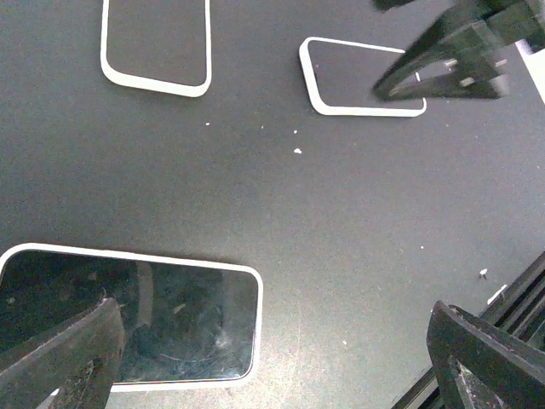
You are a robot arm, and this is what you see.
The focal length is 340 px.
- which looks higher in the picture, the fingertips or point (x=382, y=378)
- In the picture, the fingertips appear higher than point (x=382, y=378).
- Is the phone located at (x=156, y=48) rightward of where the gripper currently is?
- no
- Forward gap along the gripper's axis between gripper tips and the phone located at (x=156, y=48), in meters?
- The forward offset of the phone located at (x=156, y=48) from the gripper's fingertips along the tool axis is 0.191 meters.
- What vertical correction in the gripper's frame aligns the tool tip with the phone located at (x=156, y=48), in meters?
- The up/down offset of the phone located at (x=156, y=48) from the tool axis, in the tool frame, is 0.070 meters up.
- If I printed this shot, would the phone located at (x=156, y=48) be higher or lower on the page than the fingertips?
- In the shot, the phone located at (x=156, y=48) appears higher than the fingertips.
